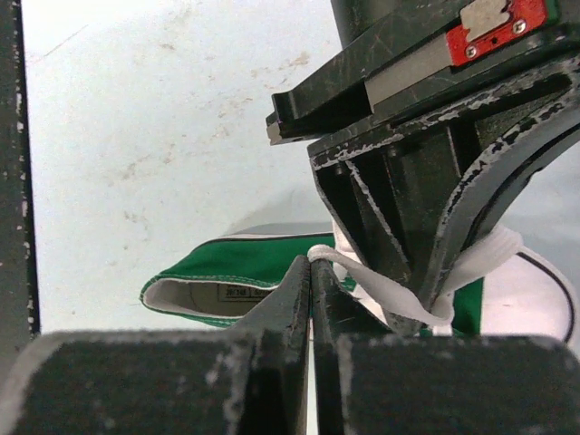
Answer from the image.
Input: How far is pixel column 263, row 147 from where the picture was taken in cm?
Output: 31.1 centimeters.
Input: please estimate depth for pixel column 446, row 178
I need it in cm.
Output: 11.7 centimeters.
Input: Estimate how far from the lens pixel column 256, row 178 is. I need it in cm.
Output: 31.0 centimeters.
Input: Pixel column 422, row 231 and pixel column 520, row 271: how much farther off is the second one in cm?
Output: 8.7 centimeters.
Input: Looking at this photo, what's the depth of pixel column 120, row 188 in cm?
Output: 34.4 centimeters.
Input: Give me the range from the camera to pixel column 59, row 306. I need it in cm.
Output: 35.2 centimeters.
